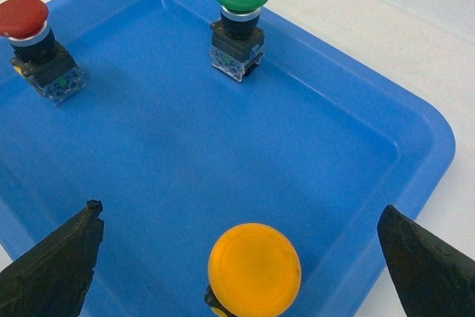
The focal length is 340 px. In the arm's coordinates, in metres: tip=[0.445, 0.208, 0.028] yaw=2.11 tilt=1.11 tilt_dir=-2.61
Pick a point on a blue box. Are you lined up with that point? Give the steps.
Blue box: pixel (407, 112)
Spot straight below the gripper: (230, 257)
Offset right in the image ≈ 0.130 m
Offset up in the image ≈ 0.112 m
Image right, in the arm's axes = (cos(yaw), sin(yaw)) = (cos(2.11), sin(2.11)) = (-0.513, 0.858)
Image up, in the arm's axes = (-sin(yaw), cos(yaw)) = (-0.858, -0.513)
Move = offset right × image right + offset up × image up = 0.130 × (-0.513, 0.858) + 0.112 × (-0.858, -0.513) = (-0.163, 0.054) m
Goal = tip + move = (0.445, 0.208) + (-0.163, 0.054) = (0.282, 0.262) m
Length of the move = √((-0.163)² + 0.054²) = 0.172 m
Lined up (within 0.02 m)? 0.172 ≥ 0.02, so no
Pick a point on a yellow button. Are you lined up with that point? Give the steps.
Yellow button: pixel (254, 272)
Spot straight below the gripper: (230, 257)
Offset right in the image ≈ 0.010 m
Offset up in the image ≈ -0.005 m
Image right, in the arm's axes = (cos(yaw), sin(yaw)) = (cos(2.11), sin(2.11)) = (-0.513, 0.858)
Image up, in the arm's axes = (-sin(yaw), cos(yaw)) = (-0.858, -0.513)
Move = offset right × image right + offset up × image up = 0.010 × (-0.513, 0.858) + (-0.005) × (-0.858, -0.513) = (-0.001, 0.011) m
Goal = tip + move = (0.445, 0.208) + (-0.001, 0.011) = (0.444, 0.219) m
Length of the move = √((-0.001)² + 0.011²) = 0.011 m
Lined up (within 0.02 m)? 0.011 < 0.02, so yes
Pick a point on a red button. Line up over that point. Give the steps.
Red button: pixel (19, 18)
Spot straight below the gripper: (230, 257)
Offset right in the image ≈ -0.134 m
Offset up in the image ≈ 0.149 m
Image right, in the arm's axes = (cos(yaw), sin(yaw)) = (cos(2.11), sin(2.11)) = (-0.513, 0.858)
Image up, in the arm's axes = (-sin(yaw), cos(yaw)) = (-0.858, -0.513)
Move = offset right × image right + offset up × image up = -0.134 × (-0.513, 0.858) + 0.149 × (-0.858, -0.513) = (-0.059, -0.191) m
Goal = tip + move = (0.445, 0.208) + (-0.059, -0.191) = (0.386, 0.017) m
Length of the move = √((-0.059)² + (-0.191)²) = 0.200 m
Already lined up (within 0.02 m)? 0.200 ≥ 0.02, so no
